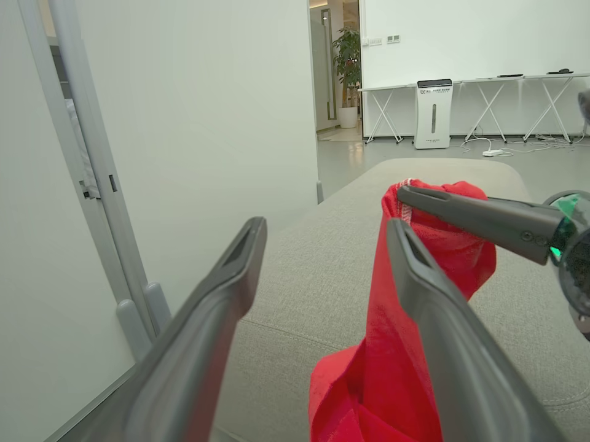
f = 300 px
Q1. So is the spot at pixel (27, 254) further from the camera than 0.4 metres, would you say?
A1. Yes

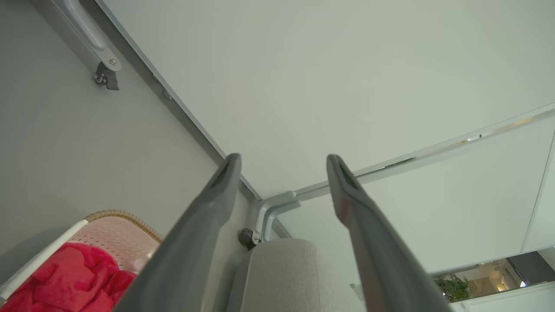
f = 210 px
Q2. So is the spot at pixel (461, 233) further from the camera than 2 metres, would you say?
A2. No

